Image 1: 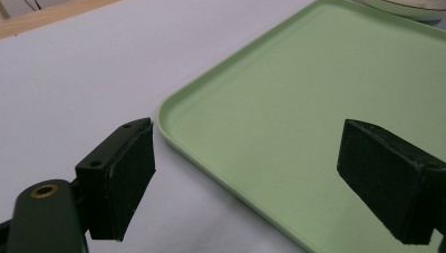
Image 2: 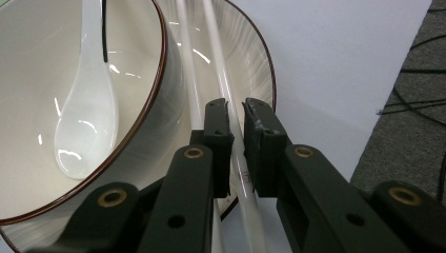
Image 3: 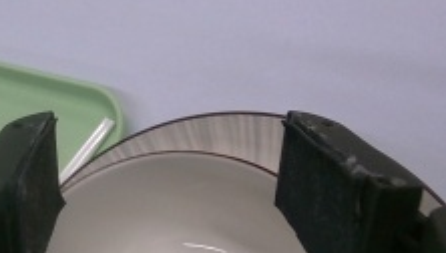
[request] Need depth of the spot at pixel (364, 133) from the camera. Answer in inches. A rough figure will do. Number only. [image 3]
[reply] 8
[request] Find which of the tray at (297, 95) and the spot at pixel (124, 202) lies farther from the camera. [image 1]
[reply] tray at (297, 95)
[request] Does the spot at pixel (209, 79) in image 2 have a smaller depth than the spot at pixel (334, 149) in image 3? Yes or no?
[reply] no
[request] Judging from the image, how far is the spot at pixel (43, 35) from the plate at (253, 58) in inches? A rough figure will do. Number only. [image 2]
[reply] 5
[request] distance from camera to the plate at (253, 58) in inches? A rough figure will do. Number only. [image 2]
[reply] 5
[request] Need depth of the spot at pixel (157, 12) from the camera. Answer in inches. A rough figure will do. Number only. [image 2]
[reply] 4
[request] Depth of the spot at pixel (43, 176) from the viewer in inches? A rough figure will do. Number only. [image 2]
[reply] 5
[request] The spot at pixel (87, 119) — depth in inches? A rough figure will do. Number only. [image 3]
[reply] 9
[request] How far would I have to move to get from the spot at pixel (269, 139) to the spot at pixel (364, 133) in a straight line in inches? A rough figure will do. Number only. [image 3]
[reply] 2
